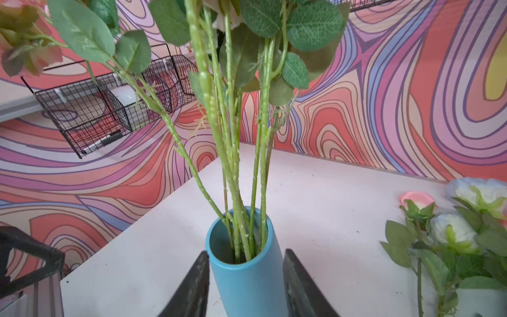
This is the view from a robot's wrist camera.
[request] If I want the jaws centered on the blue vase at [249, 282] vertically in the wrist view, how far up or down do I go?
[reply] 8.2 centimetres down
